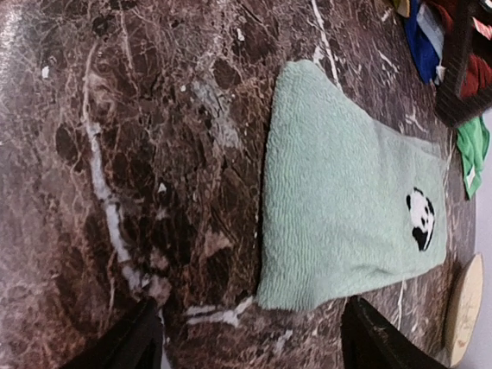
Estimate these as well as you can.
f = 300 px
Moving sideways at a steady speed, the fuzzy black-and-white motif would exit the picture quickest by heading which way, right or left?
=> right
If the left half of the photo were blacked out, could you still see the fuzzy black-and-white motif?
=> yes
